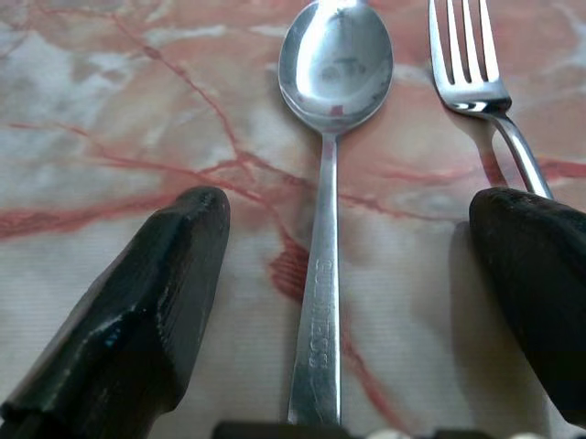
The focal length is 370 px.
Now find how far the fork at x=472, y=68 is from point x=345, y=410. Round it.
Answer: About 12 centimetres, straight-line.
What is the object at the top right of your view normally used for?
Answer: Picking up food to eat
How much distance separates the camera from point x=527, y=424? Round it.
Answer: It's roughly 7 centimetres from the lens.
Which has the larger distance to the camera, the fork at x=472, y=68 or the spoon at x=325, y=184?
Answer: It would be the fork.
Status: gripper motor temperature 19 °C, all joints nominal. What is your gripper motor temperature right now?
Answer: My gripper motor temperature is 19 °C.
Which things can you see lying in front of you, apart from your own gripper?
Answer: A spoon and a fork
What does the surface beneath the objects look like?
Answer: It is a pale, marble-patterned surface with pinkish areas and red veins.
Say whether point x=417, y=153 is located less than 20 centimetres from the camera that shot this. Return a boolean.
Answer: True
